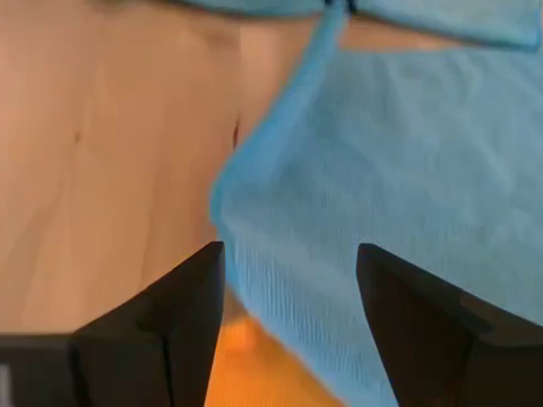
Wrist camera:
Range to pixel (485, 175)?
About 23.0 cm
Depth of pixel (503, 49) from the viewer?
About 30.8 cm
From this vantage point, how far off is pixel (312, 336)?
About 16.0 cm
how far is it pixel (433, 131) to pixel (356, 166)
About 6.7 cm
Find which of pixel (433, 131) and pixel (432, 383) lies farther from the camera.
Pixel (433, 131)
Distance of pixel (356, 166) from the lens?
About 21.8 cm
